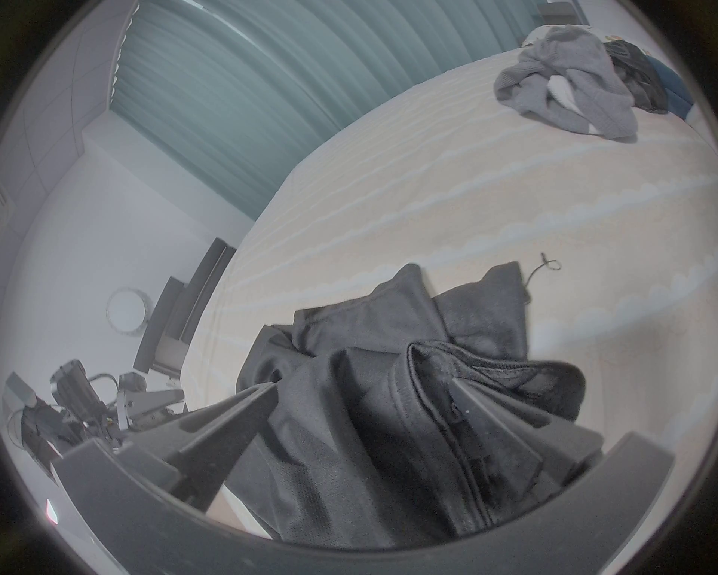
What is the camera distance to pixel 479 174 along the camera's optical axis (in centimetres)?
15.9

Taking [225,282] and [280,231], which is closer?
[280,231]

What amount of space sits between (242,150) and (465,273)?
2105mm

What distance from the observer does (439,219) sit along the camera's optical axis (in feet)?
0.543

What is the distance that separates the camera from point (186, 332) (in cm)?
153.2

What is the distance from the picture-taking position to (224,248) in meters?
1.987

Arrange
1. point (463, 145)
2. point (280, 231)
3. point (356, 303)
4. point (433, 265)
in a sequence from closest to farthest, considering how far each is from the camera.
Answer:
point (433, 265), point (356, 303), point (463, 145), point (280, 231)

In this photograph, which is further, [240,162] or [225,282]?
[240,162]

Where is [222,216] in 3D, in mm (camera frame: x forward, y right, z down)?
(1941, -1635, -862)

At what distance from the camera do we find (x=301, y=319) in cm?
17.7

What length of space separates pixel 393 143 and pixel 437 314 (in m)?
0.380

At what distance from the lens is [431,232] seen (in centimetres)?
16.4

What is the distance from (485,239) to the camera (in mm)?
128

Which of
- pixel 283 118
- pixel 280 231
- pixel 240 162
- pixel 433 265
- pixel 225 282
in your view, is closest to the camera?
pixel 433 265

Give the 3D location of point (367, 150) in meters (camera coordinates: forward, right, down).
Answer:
(0.403, 0.019, -0.327)

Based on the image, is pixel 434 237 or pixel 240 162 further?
pixel 240 162

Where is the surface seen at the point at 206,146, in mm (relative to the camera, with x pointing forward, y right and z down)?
(1319, -1498, -1386)

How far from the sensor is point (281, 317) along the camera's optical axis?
0.253 metres

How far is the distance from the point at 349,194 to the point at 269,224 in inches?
16.43

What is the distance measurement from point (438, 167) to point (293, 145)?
162.3cm

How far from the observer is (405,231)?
0.610 feet

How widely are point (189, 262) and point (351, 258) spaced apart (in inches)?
97.64

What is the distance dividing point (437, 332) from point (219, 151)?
2.320 m
